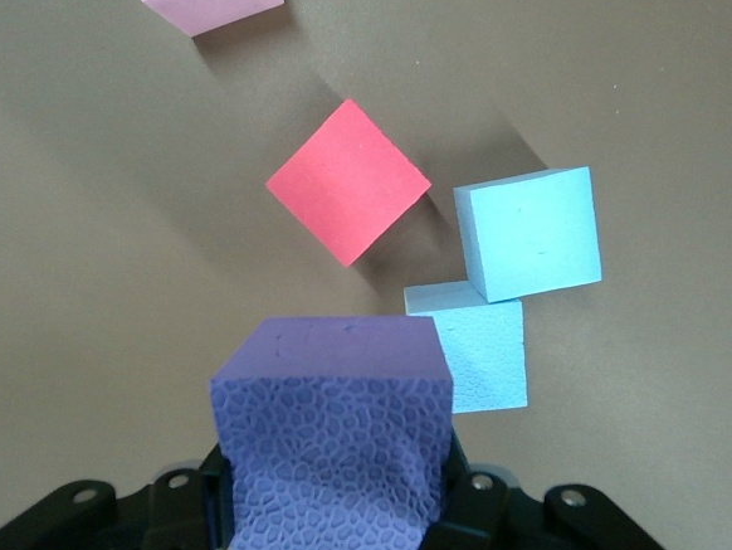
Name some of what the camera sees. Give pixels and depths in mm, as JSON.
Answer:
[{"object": "purple block", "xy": [332, 434], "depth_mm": 126}]

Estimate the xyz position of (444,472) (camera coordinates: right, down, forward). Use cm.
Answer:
(2.0, 5.1, 12.6)

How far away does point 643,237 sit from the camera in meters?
0.305

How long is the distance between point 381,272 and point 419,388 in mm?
195

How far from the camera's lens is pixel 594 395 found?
32.6 cm

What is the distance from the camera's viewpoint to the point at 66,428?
0.343 meters

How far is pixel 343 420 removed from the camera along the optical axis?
0.125 m

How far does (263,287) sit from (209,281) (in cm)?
3.6

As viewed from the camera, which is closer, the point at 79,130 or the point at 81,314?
the point at 79,130

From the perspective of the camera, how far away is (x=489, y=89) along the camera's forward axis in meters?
0.292

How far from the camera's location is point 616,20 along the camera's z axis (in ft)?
0.925

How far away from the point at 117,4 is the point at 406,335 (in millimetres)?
280

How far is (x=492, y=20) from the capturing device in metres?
0.285

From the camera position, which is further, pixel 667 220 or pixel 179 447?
pixel 179 447

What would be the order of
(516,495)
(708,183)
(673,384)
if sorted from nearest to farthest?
(516,495) < (708,183) < (673,384)

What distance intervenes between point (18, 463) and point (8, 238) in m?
0.162

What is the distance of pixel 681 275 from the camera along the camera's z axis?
308 mm

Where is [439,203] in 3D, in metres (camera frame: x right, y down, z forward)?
(0.046, -0.045, 0.306)
